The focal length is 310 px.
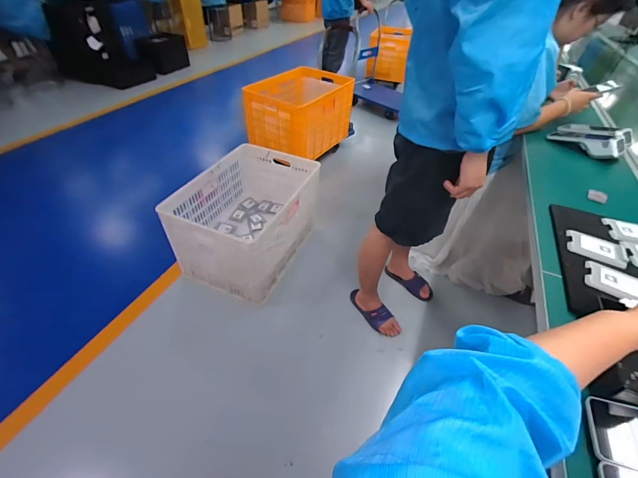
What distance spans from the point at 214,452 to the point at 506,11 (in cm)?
171.2

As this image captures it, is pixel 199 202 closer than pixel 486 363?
No

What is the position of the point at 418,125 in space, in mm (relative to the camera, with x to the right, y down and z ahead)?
(257, -295, 792)

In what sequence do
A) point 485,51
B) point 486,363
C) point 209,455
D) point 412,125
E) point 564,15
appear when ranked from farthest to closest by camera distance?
point 209,455
point 564,15
point 412,125
point 485,51
point 486,363

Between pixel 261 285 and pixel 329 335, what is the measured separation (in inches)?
14.70

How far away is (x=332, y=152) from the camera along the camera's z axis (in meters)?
2.615

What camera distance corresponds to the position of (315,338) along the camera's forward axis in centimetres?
134.8

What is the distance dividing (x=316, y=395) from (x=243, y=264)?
2.030ft

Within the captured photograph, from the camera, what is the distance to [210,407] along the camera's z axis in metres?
1.387

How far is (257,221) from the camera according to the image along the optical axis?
173.5 cm

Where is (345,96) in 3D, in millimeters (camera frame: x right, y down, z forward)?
(185, -1001, 2148)

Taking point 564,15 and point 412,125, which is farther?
point 564,15

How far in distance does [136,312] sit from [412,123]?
1.362 metres

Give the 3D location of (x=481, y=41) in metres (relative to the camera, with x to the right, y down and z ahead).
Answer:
(0.281, -0.343, 0.532)

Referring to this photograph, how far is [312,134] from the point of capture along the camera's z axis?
6.727ft

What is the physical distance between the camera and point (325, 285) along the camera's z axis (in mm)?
1510

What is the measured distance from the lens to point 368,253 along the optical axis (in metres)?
1.178

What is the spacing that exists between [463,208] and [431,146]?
0.745 metres

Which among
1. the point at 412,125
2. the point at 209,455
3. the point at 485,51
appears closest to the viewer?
the point at 485,51

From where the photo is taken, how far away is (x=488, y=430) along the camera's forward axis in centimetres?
24.4

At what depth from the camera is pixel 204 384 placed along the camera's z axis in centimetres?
138.9

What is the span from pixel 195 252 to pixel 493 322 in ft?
4.553

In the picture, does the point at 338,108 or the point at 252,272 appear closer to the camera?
the point at 252,272
